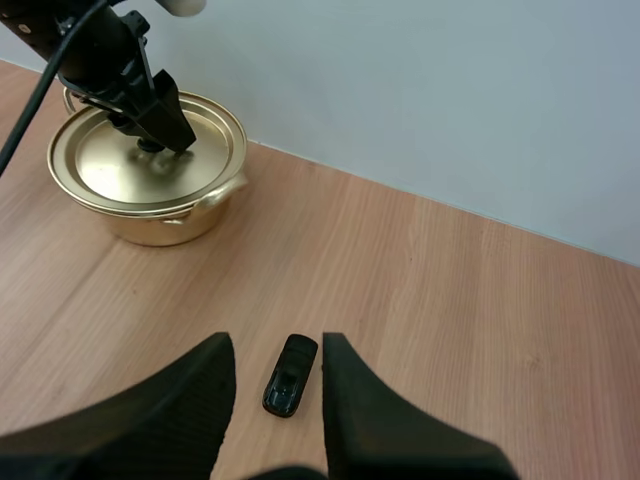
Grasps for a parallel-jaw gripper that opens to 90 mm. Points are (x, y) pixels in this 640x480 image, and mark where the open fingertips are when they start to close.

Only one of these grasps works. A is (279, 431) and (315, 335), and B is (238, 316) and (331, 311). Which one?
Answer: A

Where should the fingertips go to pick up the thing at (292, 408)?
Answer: [[262, 365], [319, 387]]

